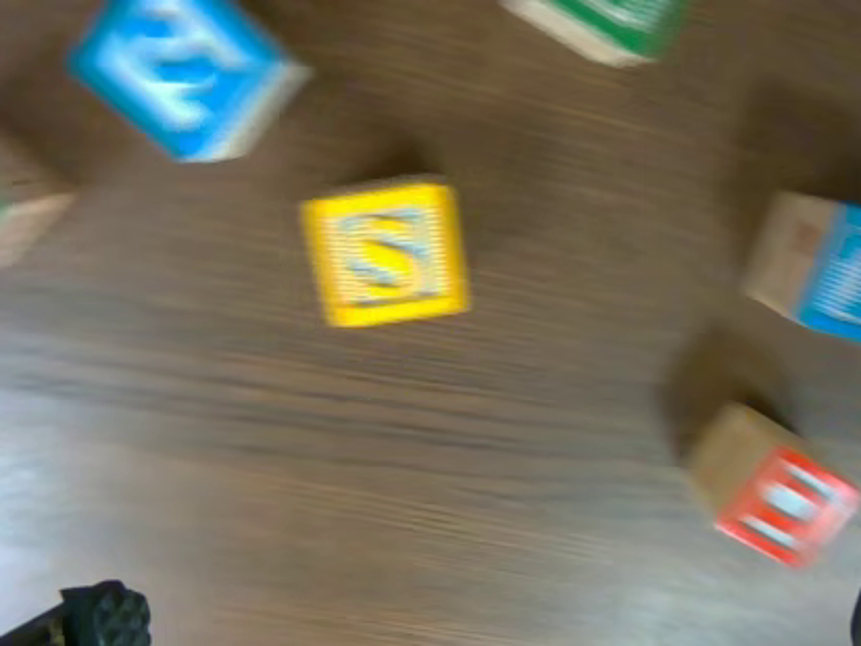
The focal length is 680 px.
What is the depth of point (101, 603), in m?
0.082
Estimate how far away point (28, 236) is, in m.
0.178
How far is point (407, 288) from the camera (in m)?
0.160
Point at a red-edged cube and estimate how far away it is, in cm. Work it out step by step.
Pixel: (782, 501)
Edges: (704, 438), (827, 540)
Apparent span = sqrt((827 - 704)^2 + (540 - 438)^2) = 160 px
Actual span: about 4.4 cm
Depth = focal length * actual span / apparent span = 680 * 4.4 / 160 = 18.7 cm
